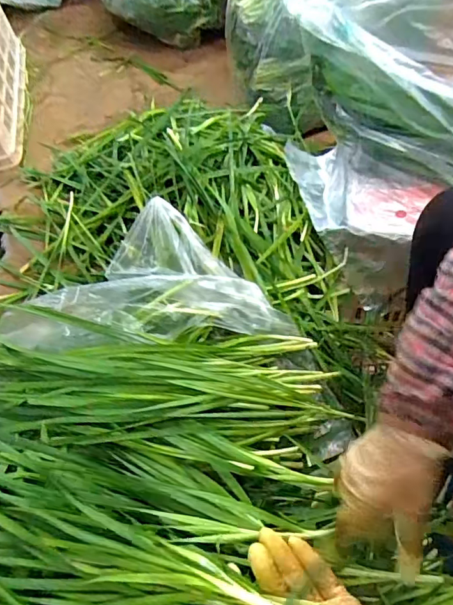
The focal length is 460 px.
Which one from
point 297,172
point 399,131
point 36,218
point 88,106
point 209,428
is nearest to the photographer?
point 209,428

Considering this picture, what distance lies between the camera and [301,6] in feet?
1.895

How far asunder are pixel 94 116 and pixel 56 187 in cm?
53.1

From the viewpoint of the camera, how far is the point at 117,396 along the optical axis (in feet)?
1.902

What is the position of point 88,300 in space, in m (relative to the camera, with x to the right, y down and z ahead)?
(-0.182, 0.005, 0.651)

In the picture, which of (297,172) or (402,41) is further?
(297,172)

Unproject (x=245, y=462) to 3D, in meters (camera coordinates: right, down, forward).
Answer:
(0.024, 0.191, 0.524)

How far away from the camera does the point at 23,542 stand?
0.445 metres

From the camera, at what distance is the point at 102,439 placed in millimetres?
557

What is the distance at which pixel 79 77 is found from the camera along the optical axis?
4.910 ft

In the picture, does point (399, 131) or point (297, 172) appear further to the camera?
point (297, 172)

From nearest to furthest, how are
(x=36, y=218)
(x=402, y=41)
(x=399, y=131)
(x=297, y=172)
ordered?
(x=402, y=41)
(x=399, y=131)
(x=297, y=172)
(x=36, y=218)

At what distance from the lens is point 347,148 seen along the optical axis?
2.405 feet

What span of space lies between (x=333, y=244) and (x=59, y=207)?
526 millimetres

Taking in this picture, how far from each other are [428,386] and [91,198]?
72.4 cm

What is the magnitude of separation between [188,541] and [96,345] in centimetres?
30.2

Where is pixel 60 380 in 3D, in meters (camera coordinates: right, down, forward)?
(-0.207, 0.106, 0.603)

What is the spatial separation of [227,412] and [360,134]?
1.509ft

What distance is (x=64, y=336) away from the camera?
0.640 meters

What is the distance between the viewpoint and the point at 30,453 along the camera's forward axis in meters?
0.546

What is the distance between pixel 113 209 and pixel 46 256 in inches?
5.73

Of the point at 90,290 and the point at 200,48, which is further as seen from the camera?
the point at 200,48

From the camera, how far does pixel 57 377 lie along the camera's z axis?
60.8 centimetres
